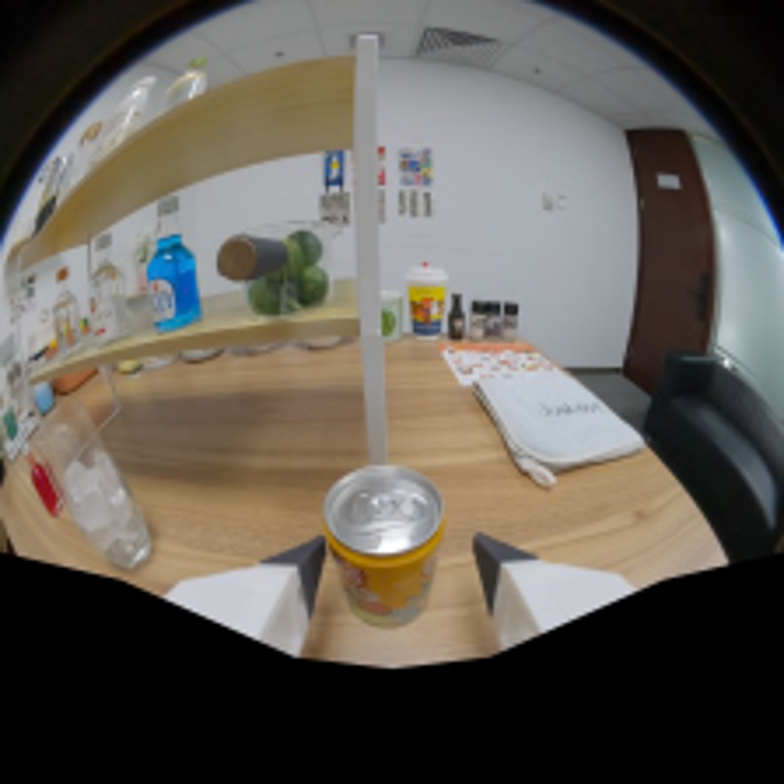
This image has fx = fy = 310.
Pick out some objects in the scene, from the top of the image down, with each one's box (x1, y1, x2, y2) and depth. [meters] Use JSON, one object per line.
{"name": "blue liquid bottle", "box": [147, 196, 203, 332], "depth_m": 0.154}
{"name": "green lime", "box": [290, 231, 322, 266], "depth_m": 0.153}
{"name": "green lime", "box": [280, 238, 304, 280], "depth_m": 0.153}
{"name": "green lime", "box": [298, 266, 329, 308], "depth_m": 0.168}
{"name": "green lime", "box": [248, 276, 280, 315], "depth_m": 0.157}
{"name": "green lime", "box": [280, 276, 301, 315], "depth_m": 0.159}
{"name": "wooden shelf", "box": [32, 280, 360, 385], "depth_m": 0.173}
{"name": "spice jar", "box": [469, 301, 486, 340], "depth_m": 0.613}
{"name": "spice jar", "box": [483, 301, 504, 340], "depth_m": 0.610}
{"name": "white fabric pouch", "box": [472, 371, 644, 486], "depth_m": 0.314}
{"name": "yellow beverage can", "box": [326, 466, 444, 626], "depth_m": 0.119}

